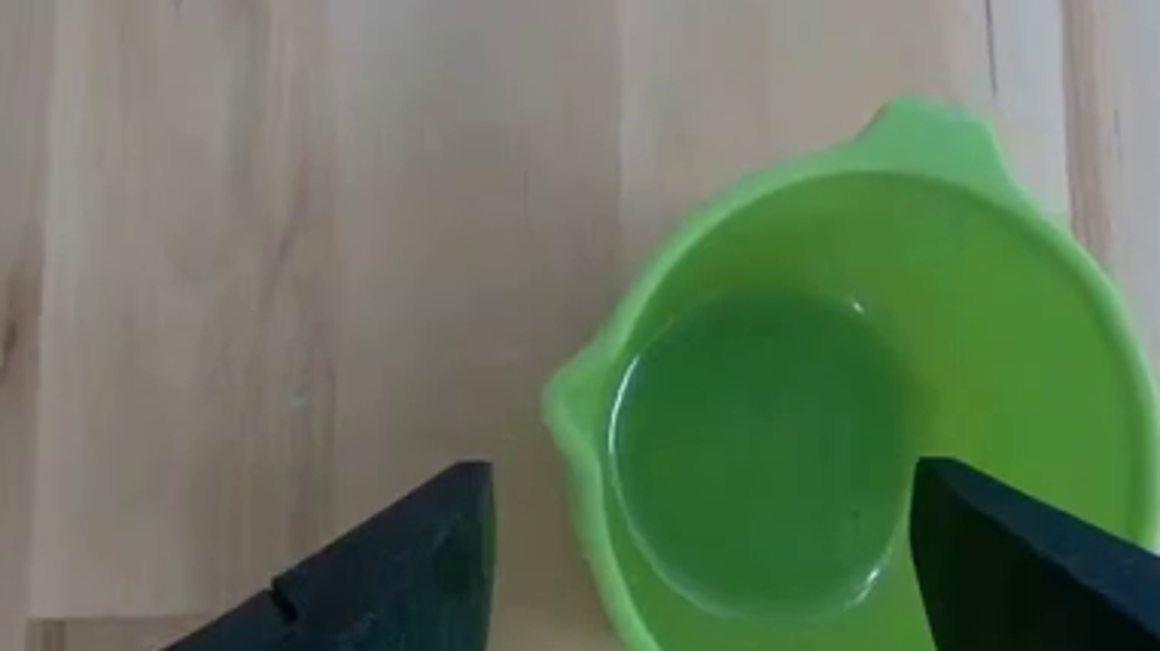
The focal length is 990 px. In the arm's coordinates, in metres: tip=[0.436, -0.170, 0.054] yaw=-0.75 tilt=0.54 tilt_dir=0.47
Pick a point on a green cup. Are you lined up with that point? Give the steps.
Green cup: at (866, 512)
Going straight down, the gripper lands at: (616, 487)
Offset right in the image ≈ 0.044 m
Offset up in the image ≈ -0.004 m
Image right, in the arm's axes = (cos(yaw), sin(yaw)) = (cos(-0.75), sin(-0.75)) = (0.732, -0.682)
Image up, in the arm's axes = (-sin(yaw), cos(yaw)) = (0.682, 0.732)
Move = offset right × image right + offset up × image up = 0.044 × (0.732, -0.682) + (-0.004) × (0.682, 0.732) = (0.029, -0.033) m
New position = tip + move = (0.436, -0.170) + (0.029, -0.033) = (0.465, -0.203) m
Length of the move = √(0.029² + (-0.033)²) = 0.044 m
Lined up (within 0.02 m)? 0.044 ≥ 0.02, so no
